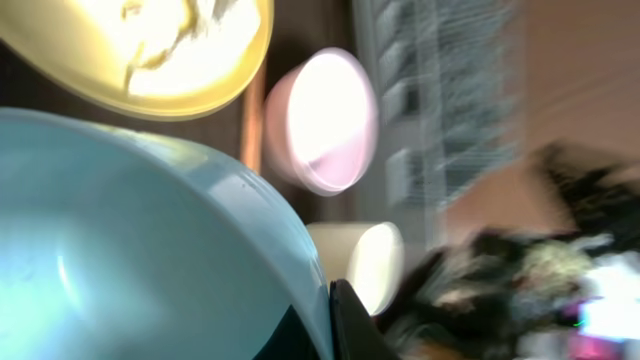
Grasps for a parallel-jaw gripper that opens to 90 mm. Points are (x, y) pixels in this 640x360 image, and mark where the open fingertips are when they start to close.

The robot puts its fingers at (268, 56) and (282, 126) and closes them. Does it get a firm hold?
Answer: No

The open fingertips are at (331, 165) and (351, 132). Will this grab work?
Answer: No

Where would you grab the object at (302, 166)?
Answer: [[249, 74], [298, 107]]

